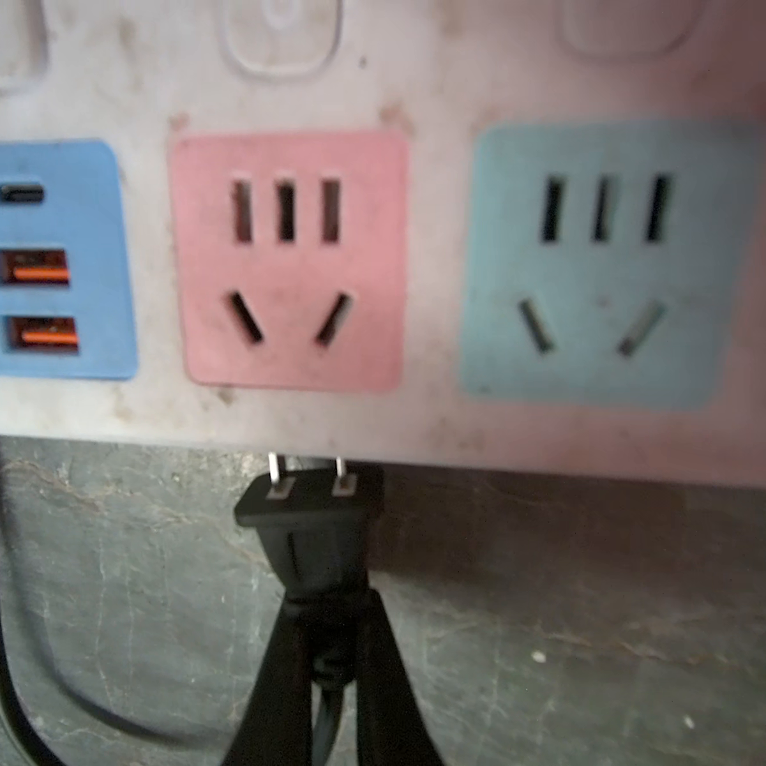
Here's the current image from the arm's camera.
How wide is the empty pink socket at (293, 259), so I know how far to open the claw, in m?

0.035 metres.

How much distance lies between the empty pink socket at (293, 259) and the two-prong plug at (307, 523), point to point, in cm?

4.5 centimetres.

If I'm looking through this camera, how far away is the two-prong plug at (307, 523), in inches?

3.2 inches.

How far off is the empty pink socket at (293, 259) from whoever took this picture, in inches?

2.5 inches.

